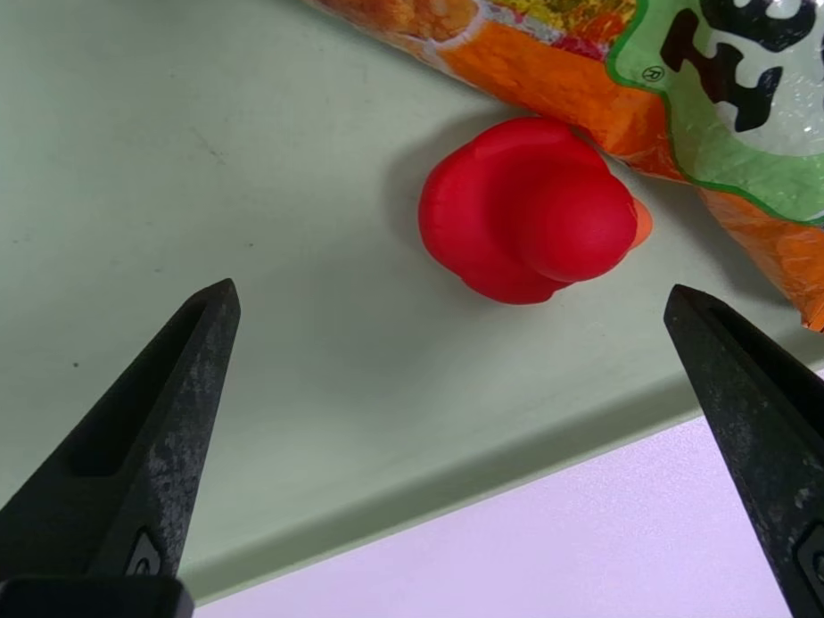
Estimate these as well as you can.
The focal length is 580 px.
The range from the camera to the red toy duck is 5 inches.
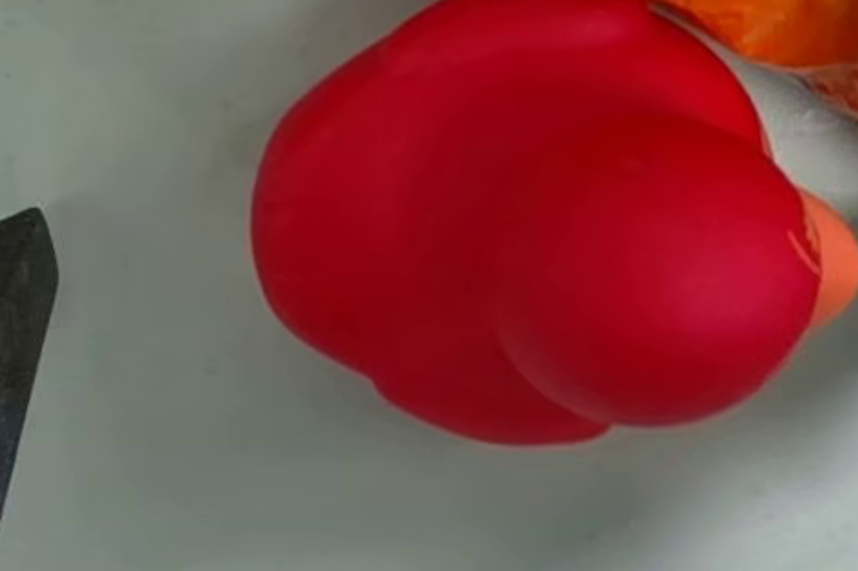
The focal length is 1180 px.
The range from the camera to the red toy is 4 inches.
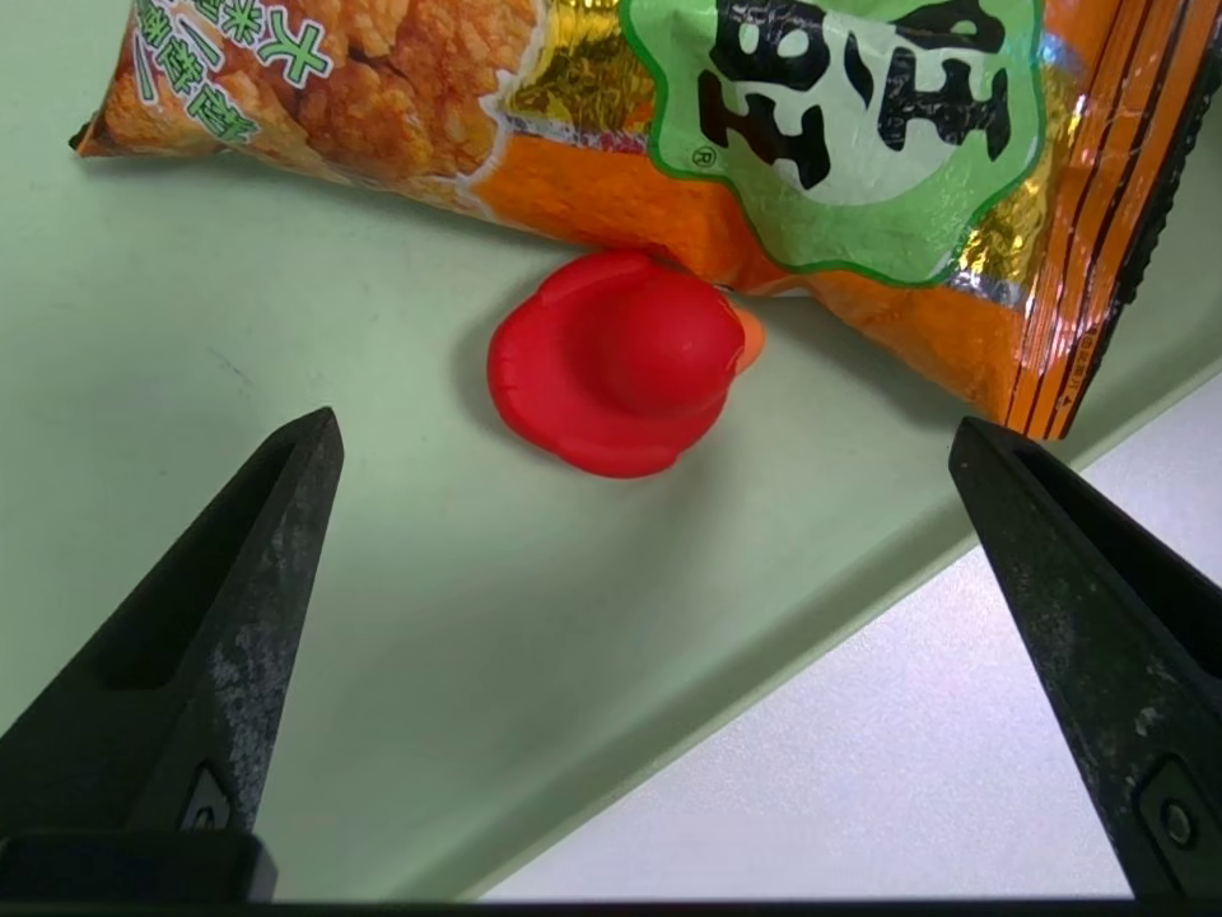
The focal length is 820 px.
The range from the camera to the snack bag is 6 inches.
